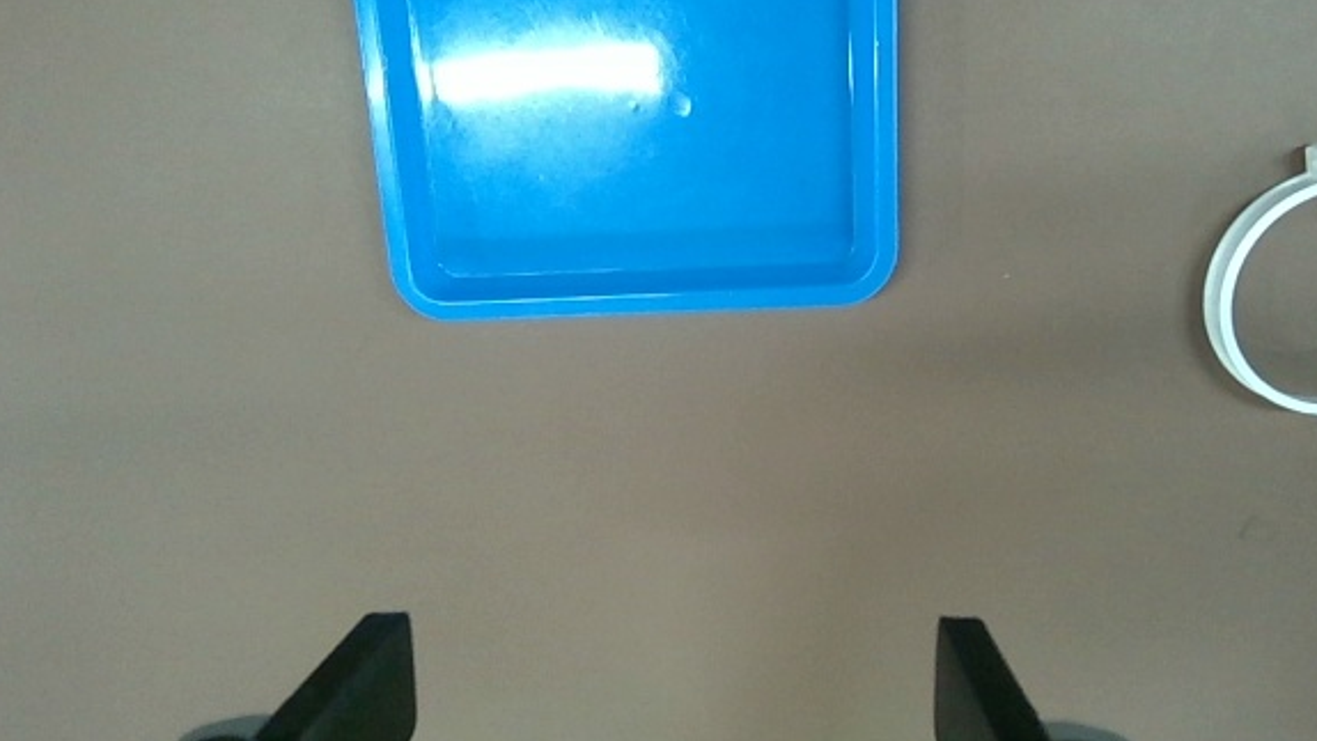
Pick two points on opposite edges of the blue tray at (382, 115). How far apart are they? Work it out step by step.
Actual size ≈ 33.4 cm
Opposite edges: (369, 107), (896, 84)
Size in pixels = √((896 − 369)² + (107 − 84)²) = 528 px
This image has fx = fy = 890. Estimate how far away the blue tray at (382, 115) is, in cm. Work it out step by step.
Distance from the camera = focal length × actual size ÷ size in pixels = 890 × 33.4 ÷ 528 = 56.3 cm
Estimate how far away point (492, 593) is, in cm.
66.8
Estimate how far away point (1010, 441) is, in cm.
62.8
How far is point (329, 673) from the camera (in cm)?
12.8
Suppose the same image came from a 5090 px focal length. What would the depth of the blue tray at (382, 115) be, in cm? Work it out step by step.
Distance from the camera = focal length × actual size ÷ size in pixels = 5090 × 33.4 ÷ 528 = 322.0 cm
